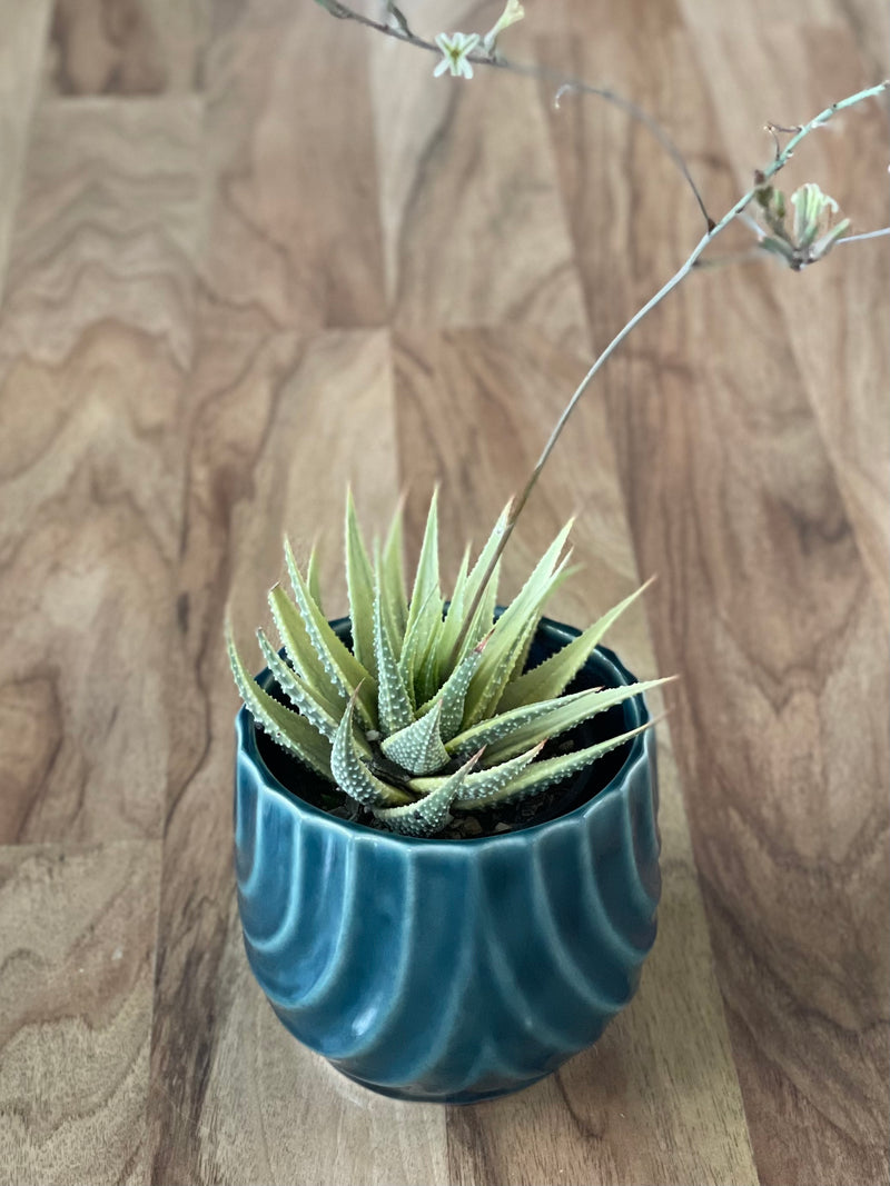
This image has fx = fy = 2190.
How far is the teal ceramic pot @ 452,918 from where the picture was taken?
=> 46.9 cm
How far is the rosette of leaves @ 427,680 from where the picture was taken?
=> 50.1 cm
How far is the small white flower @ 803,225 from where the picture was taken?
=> 42.3 cm
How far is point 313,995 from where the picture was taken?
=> 49.2 cm
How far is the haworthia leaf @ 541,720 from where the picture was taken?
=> 49.0 cm
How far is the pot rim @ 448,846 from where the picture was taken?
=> 46.2 cm
